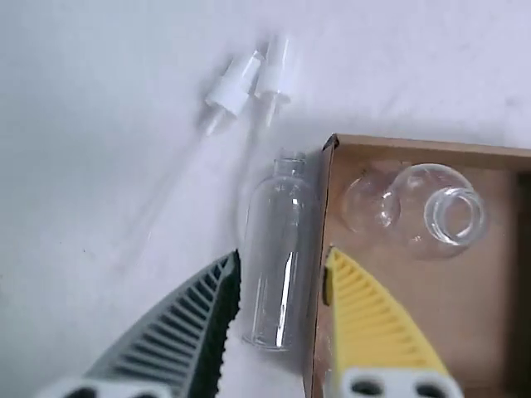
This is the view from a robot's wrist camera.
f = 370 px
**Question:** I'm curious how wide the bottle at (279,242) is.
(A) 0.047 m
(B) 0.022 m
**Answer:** A

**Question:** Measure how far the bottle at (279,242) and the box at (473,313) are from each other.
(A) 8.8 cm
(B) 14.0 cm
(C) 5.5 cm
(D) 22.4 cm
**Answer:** B

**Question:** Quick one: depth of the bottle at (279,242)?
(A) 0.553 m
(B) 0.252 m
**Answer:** B

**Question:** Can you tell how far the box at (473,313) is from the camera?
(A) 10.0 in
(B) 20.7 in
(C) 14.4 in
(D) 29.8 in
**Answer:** A

